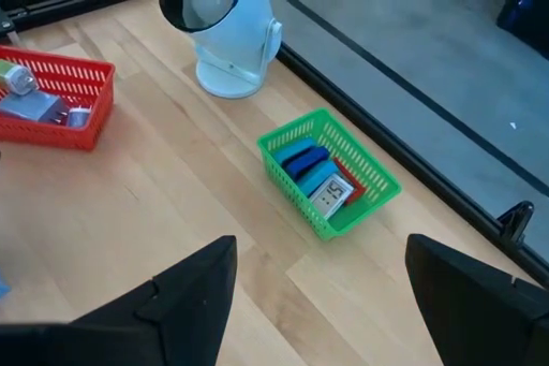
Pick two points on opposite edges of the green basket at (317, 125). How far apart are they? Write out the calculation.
Real size ≈ 11.5 cm
Edge pixels: (289, 199), (357, 141)
Apparent size = √((357 - 289)² + (199 - 141)²) = 89 px
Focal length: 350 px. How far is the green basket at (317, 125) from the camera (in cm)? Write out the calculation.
Depth = focal length × real size / apparent size = 350 × 11.5 / 89 = 45.2 cm
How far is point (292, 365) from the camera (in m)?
0.352
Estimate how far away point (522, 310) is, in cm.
6.0
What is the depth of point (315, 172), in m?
0.439
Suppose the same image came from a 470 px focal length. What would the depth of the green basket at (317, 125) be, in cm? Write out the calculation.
Depth = focal length × real size / apparent size = 470 × 11.5 / 89 = 60.7 cm
